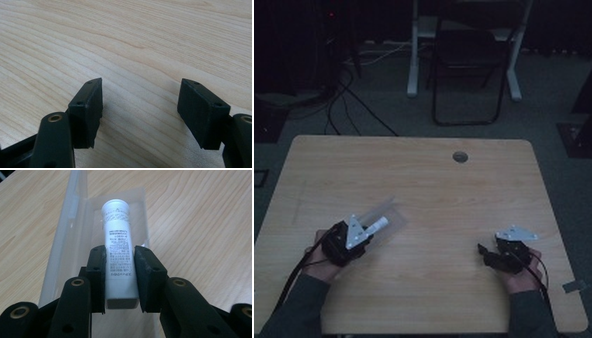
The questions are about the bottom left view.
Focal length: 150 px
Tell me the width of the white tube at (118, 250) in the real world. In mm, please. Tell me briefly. Probably around 17 mm.
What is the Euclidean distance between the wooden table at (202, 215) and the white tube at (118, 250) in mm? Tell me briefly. Close to 119 mm.
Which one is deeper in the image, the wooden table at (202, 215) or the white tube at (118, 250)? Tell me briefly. My answer is the wooden table.
